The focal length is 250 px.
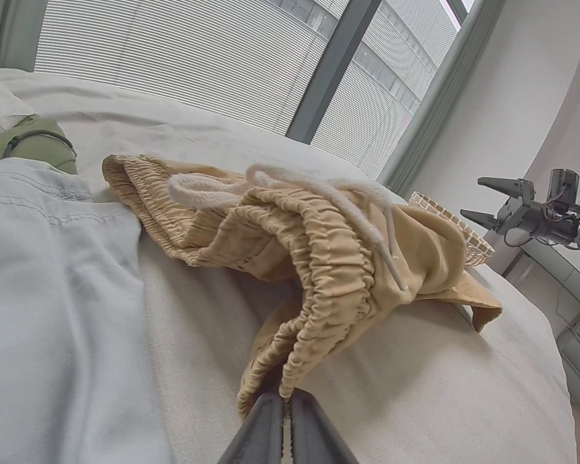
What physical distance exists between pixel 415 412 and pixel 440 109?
7.241 ft

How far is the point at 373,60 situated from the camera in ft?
4.568

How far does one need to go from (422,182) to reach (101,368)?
90.28 inches

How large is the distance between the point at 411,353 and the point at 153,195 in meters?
0.239

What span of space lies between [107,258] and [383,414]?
186 mm

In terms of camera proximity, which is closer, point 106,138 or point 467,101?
point 106,138

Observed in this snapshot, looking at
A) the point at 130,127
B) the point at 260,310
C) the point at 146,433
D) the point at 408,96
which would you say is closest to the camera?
the point at 146,433

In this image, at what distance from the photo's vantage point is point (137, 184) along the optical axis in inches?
6.74

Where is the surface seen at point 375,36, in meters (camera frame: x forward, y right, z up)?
(1.303, 0.514, 1.187)

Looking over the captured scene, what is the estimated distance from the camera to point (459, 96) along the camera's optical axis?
174.2 centimetres

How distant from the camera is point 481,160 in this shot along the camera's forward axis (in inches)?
64.66

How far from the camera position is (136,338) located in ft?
0.311

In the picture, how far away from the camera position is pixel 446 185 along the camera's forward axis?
6.038 feet

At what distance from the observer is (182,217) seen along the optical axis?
0.157m

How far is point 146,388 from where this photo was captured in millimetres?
78

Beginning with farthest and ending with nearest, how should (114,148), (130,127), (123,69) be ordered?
(123,69)
(130,127)
(114,148)

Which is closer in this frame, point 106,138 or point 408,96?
point 106,138

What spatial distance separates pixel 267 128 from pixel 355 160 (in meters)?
0.714

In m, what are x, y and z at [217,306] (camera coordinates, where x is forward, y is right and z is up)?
(0.144, -0.044, -0.044)

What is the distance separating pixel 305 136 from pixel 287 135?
139 mm

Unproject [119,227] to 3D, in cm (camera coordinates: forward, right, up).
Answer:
(15.2, -11.5, 0.5)

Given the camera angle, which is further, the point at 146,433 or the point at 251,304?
the point at 251,304

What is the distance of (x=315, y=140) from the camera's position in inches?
61.03
